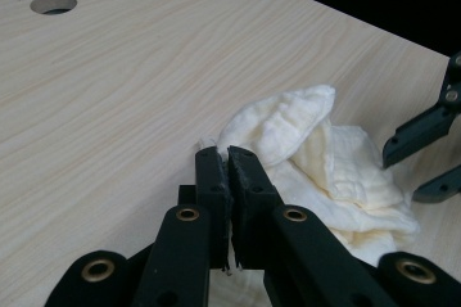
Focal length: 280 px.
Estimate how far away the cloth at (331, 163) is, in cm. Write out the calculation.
Actual span: about 12.2 cm
Edges: (249, 104), (418, 225)
Span in pixels = sqrt((418 - 249)^2 + (225 - 104)^2) = 208 px
Distance = focal length * actual span / span in pixels = 280 * 12.2 / 208 = 16.4 cm
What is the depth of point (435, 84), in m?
0.275
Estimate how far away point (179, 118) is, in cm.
22.2
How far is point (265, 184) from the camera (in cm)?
8.4
